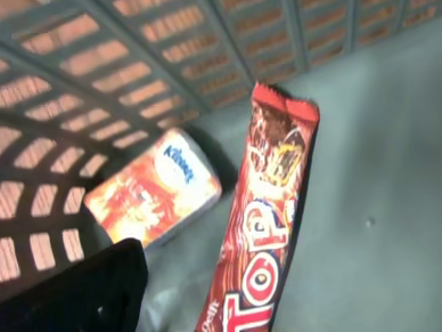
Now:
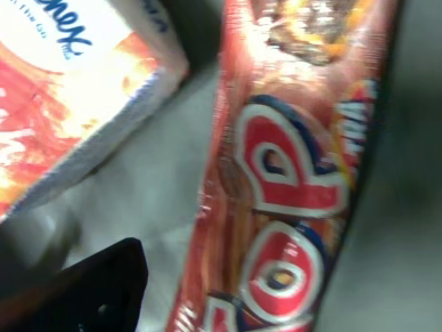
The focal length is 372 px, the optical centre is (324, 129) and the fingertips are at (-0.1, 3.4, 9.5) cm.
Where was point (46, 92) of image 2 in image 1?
[172, 198]
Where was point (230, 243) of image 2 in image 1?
[237, 267]
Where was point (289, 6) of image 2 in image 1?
[268, 167]
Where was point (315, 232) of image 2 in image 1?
[277, 255]
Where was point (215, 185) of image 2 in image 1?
[230, 243]
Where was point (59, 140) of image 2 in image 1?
[173, 218]
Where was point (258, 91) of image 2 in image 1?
[255, 197]
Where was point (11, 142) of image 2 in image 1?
[155, 218]
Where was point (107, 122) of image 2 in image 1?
[194, 210]
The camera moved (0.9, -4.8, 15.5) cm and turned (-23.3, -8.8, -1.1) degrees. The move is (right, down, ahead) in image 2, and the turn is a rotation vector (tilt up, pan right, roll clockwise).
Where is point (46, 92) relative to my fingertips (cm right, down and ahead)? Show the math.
Same point in image 1: (172, 198)
Lens distortion: small
With the camera's turn undone = (172, 198) rotated by (23.3, 8.8, 1.1) degrees = (235, 42)
Shift in x = 235 - 46 = 189 px
Pixels from centre = 235 - 324 = -89 px
Depth = (focal length · move right - pixels from centre · move ahead) / shift = (372 · 0.9 - (-89) · 15.5) / 189 = (334.8 - (-1379.5)) / 189 = 1714.3 / 189 = 9.1 cm
Right of the camera = (x - centre x) · depth / focal length = (46 - 324) · 9.1 / 372 = -6.8 cm
Down from the camera = (y - centre y) · depth / focal length = (92 - 129) · 9.1 / 372 = -0.9 cm
Offset = (right, down, depth) - fingertips = (-6.8, -0.9, 9.1) - (-0.1, 3.4, 9.5) = (-6.7, -4.3, -0.4) cm
Would closing now pinch that exact spot? no
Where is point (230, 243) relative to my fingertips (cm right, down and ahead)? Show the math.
Same point in image 1: (237, 267)
Lens distortion: small
With the camera's turn undone = (237, 267) rotated by (23.3, 8.8, 1.1) degrees = (299, 107)
Shift in y = 107 - 243 = -136 px
Pixels from centre = 107 - 129 = -22 px
Depth = (focal length · move down - pixels from centre · move ahead) / shift = (372 · (-4.8) - (-22) · 15.5) / (-136) = (-1785.6 - (-341)) / (-136) = -1444.6 / (-136) = 10.6 cm
Right of the camera = (x - centre x) · depth / focal length = (230 - 324) · 10.6 / 372 = -2.7 cm
Down from the camera = (y - centre y) · depth / focal length = (243 - 129) · 10.6 / 372 = 3.2 cm
Offset = (right, down, depth) - fingertips = (-2.7, 3.2, 10.6) - (-0.1, 3.4, 9.5) = (-2.6, -0.2, 1.1) cm
Would closing now pinch that exact spot? maybe
